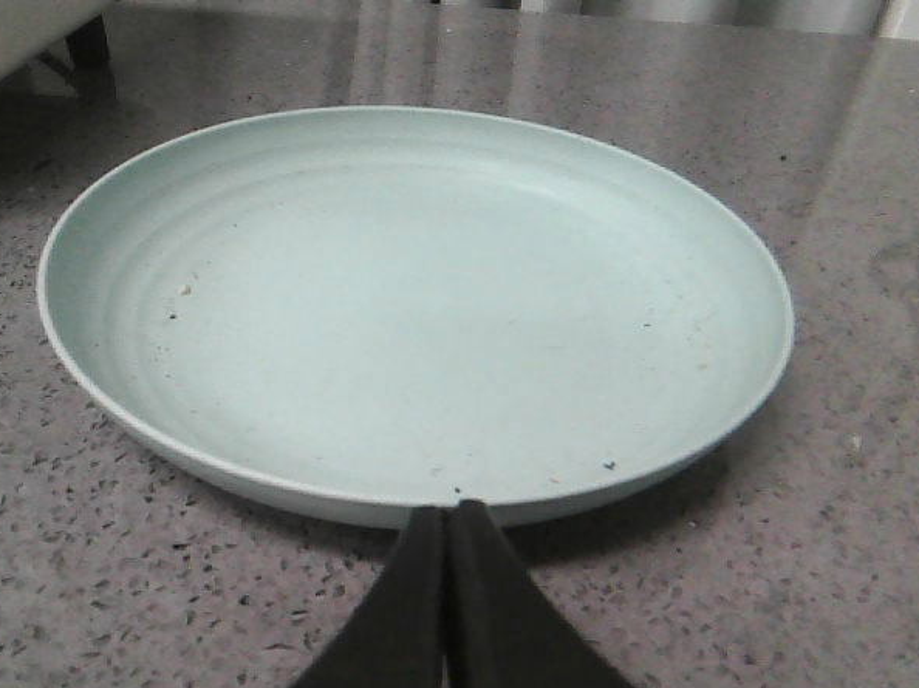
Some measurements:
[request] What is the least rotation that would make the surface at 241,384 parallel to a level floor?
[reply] around 1 degree
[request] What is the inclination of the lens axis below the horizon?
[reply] around 37 degrees
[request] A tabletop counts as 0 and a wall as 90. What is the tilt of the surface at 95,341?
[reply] around 50 degrees
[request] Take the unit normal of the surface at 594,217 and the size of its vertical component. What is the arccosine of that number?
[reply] around 34 degrees
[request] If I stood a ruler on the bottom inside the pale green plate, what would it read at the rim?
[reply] around 0.025 m
